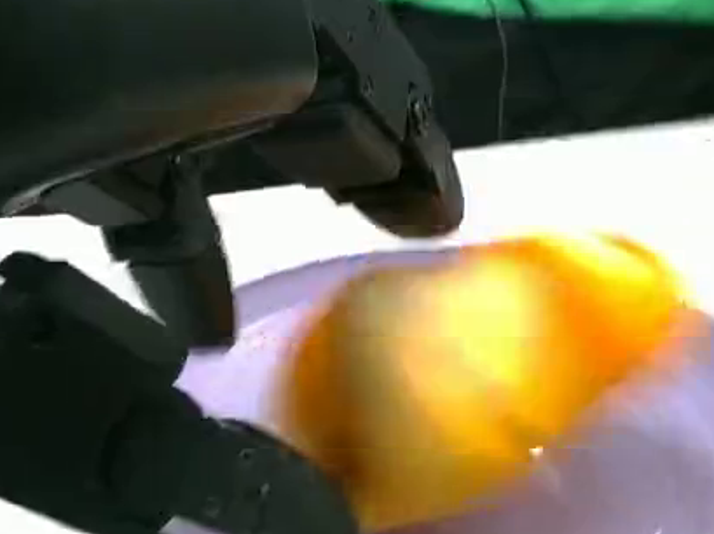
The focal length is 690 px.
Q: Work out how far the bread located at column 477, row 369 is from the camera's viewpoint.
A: 0.14 meters, roughly.
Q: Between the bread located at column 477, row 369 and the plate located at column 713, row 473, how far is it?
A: I'd say 0.09 meters.
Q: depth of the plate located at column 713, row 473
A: Roughly 0.18 meters from the viewpoint.
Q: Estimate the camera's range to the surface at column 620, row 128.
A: Depth: 0.81 meters.
